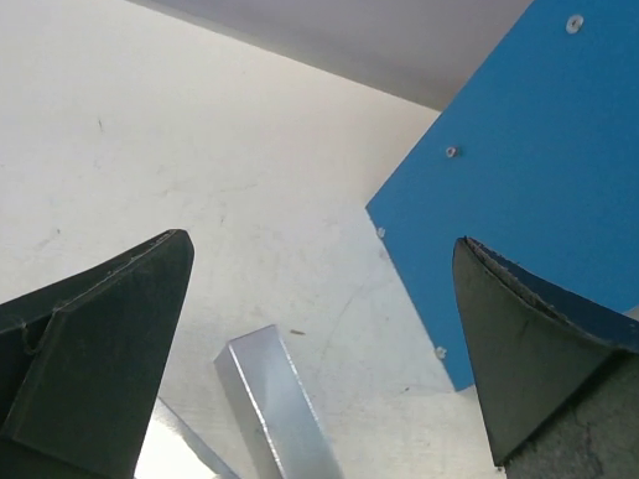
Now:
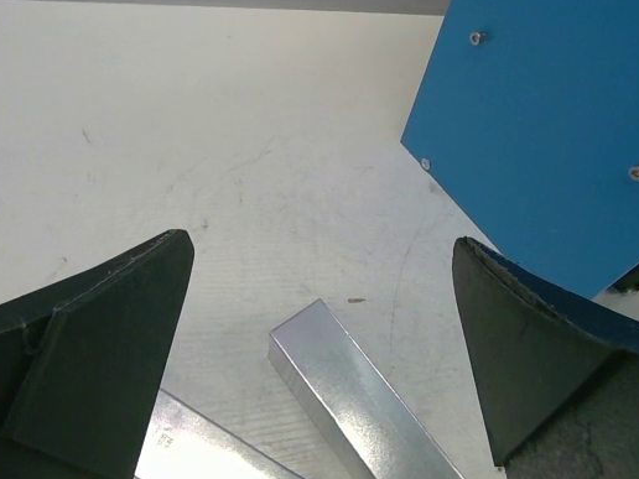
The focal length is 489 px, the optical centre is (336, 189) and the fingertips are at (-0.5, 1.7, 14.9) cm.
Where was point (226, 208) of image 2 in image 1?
[207, 224]
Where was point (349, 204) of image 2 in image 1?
[311, 249]
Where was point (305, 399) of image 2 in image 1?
[240, 403]
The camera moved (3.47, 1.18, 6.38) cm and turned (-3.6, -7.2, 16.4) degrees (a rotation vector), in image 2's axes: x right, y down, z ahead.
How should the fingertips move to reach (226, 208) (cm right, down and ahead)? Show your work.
Same point in image 1: (207, 224)
Lens distortion: small
Corrected for the turn = (207, 224) rotated by (3.6, 7.2, -16.4) degrees = (281, 219)
Parallax in x = 281 - 226 = 55 px
Pixels from centre = 281 - 336 = -55 px
Depth = (focal length · move right - pixels from centre · move ahead) / parallax = (489 · 3.47 - (-55) · 6.38) / 55 = (1696.83 - (-350.9)) / 55 = 2047.73 / 55 = 37.2 cm
Right of the camera = (x - centre x) · depth / focal length = (226 - 336) · 37.2 / 489 = -8.4 cm
Down from the camera = (y - centre y) · depth / focal length = (208 - 189) · 37.2 / 489 = 1.4 cm
From the fingertips = (right, down, depth) - fingertips = (-8.4, 1.4, 37.2) - (-0.5, 1.7, 14.9) = (-7.9, -0.3, 22.3) cm
Between the fingers? no
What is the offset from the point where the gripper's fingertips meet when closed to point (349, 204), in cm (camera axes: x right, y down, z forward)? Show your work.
Same point in image 1: (311, 249)
Lens distortion: small
Corrected for the turn = (311, 249) rotated by (3.6, 7.2, -16.4) degrees = (385, 214)
Parallax in x = 385 - 349 = 36 px
Pixels from centre = 385 - 336 = 49 px
Depth = (focal length · move right - pixels from centre · move ahead) / parallax = (489 · 3.47 - 49 · 6.38) / 36 = (1696.83 - 312.62) / 36 = 1384.21 / 36 = 38.5 cm
Right of the camera = (x - centre x) · depth / focal length = (349 - 336) · 38.5 / 489 = 1.0 cm
Down from the camera = (y - centre y) · depth / focal length = (204 - 189) · 38.5 / 489 = 1.2 cm
From the fingertips = (right, down, depth) - fingertips = (1.0, 1.2, 38.5) - (-0.5, 1.7, 14.9) = (1.5, -0.5, 23.6) cm
Between the fingers? no
